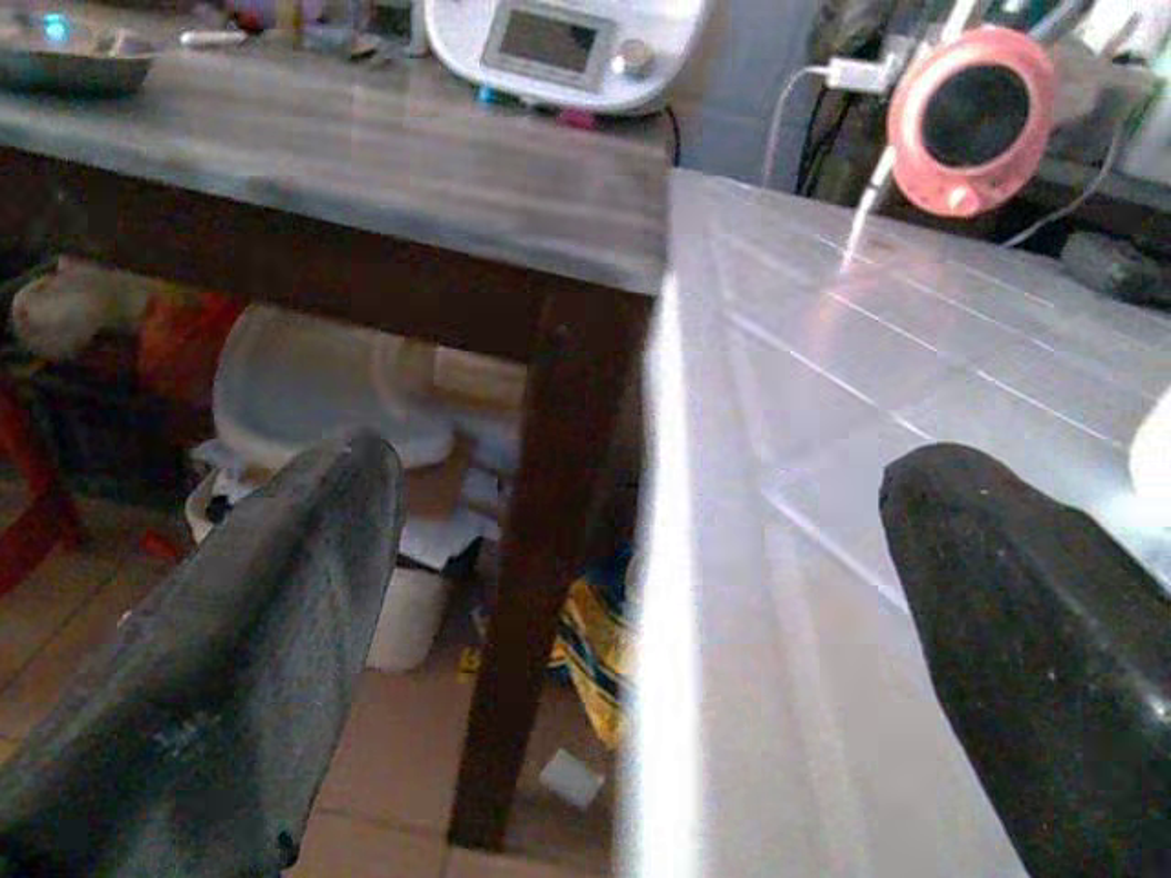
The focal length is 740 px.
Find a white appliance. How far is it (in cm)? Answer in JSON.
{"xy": [599, 55], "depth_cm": 72.3}
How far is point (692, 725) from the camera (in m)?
0.156
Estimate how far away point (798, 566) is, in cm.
20.5
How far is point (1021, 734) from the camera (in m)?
0.073
